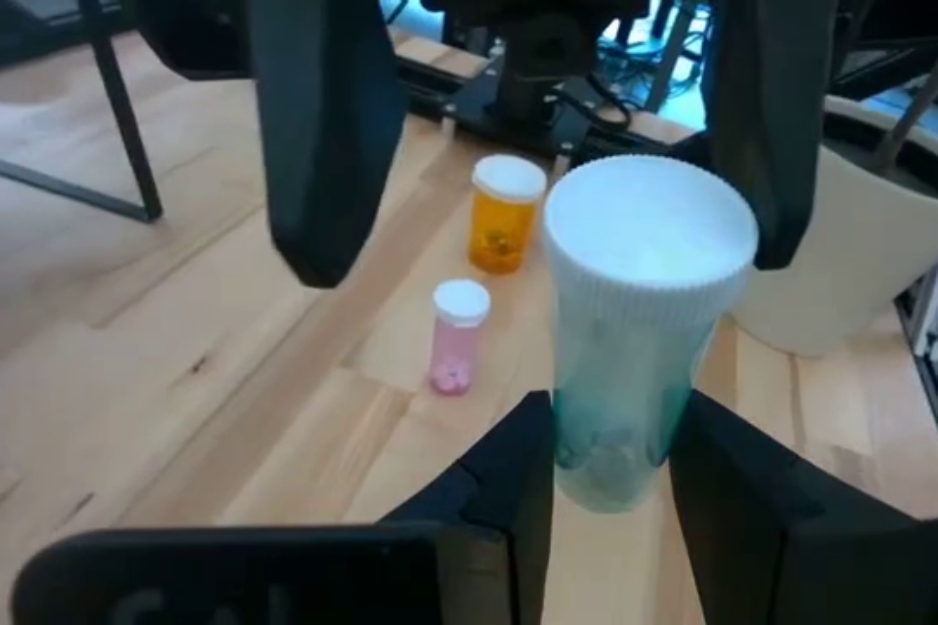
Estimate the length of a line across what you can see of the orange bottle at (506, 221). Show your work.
True size ≈ 7.8 cm
Edges: (503, 273), (511, 154)
Size in pixels = √((511 - 503)² + (273 - 154)²) = 119 px
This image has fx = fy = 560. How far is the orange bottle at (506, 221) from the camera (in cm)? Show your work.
Distance from the camera = focal length · true size / size in pixels = 560 · 7.8 / 119 = 36.7 cm
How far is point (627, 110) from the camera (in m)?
0.58
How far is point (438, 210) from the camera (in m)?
0.42
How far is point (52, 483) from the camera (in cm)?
22.3
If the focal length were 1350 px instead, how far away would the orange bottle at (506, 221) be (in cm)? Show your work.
Distance from the camera = focal length · true size / size in pixels = 1350 · 7.8 / 119 = 88.5 cm
